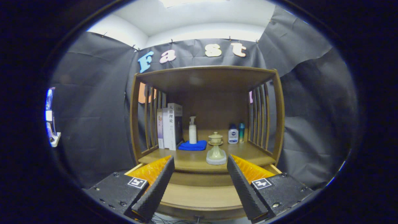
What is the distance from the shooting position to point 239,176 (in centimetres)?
8.7

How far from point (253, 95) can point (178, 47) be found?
122.3cm

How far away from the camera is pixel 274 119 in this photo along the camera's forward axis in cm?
84.8

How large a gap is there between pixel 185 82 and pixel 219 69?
0.631 feet

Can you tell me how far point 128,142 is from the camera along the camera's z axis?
1.05 meters

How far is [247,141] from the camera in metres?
0.63

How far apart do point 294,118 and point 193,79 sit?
916 millimetres

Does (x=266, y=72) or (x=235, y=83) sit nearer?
(x=266, y=72)

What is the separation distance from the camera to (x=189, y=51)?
113.2 centimetres

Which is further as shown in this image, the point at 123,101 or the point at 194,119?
the point at 123,101

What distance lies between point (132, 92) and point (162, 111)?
0.21 m

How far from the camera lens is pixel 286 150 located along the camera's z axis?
0.65 metres

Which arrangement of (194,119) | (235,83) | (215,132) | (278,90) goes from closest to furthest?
(278,90), (235,83), (215,132), (194,119)

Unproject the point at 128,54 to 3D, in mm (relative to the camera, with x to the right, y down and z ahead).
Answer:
(-1036, -980, 1077)

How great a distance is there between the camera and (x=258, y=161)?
322 millimetres

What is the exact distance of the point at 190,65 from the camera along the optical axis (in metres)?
1.12

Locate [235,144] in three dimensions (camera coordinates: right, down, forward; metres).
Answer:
(0.219, 0.225, 0.601)

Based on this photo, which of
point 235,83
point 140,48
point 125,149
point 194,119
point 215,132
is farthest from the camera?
point 140,48

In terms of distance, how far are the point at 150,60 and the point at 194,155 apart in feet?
4.74

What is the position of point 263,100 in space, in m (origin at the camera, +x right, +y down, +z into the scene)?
(0.305, -0.068, 0.444)

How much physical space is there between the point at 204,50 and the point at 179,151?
4.105ft

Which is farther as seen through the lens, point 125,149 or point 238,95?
point 125,149

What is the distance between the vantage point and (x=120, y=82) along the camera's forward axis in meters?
1.02
